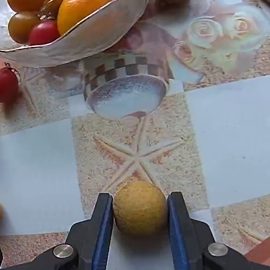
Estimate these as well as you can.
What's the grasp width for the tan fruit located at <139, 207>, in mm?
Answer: ~23 mm
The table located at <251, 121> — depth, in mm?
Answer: ~130 mm
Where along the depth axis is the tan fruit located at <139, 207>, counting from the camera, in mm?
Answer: ~106 mm
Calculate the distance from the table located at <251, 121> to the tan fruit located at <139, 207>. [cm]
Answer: ~7.5 cm
